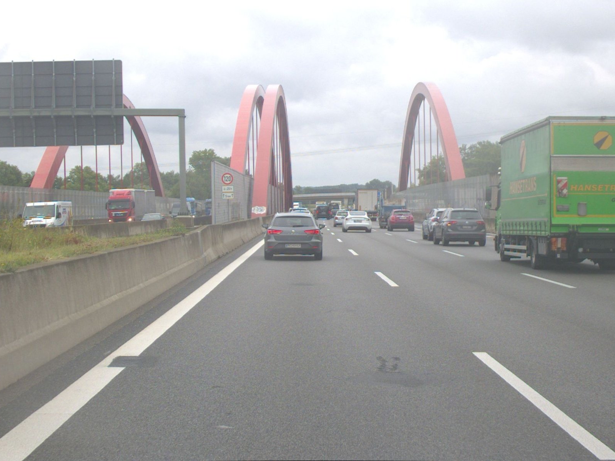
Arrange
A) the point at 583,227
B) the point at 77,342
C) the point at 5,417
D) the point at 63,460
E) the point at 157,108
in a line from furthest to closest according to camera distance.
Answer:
the point at 157,108, the point at 583,227, the point at 77,342, the point at 5,417, the point at 63,460

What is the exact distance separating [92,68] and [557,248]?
49757 mm

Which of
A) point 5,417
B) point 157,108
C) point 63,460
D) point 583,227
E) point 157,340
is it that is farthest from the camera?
point 157,108

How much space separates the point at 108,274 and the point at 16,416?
7139 millimetres

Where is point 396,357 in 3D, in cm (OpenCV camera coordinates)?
(91, 130, 1352)

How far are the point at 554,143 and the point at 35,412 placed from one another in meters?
24.4

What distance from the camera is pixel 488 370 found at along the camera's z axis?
1259 cm

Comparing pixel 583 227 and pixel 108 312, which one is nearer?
pixel 108 312

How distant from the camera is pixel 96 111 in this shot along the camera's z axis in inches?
3015

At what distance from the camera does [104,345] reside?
14.8m

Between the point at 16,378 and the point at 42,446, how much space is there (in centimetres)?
269

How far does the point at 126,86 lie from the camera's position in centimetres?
7730

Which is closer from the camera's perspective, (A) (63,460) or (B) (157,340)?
(A) (63,460)

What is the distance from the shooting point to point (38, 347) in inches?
476

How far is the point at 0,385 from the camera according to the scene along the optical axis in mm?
10504

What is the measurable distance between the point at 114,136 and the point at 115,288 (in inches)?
2402

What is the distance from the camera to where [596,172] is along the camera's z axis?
3052cm

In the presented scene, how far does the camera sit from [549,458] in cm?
818

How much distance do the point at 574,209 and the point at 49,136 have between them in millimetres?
51902

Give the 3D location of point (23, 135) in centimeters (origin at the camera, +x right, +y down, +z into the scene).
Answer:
(-1674, -554, 7757)

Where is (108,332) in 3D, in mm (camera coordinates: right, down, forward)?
(-2392, 1216, 15829)

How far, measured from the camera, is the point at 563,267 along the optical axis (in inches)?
1296
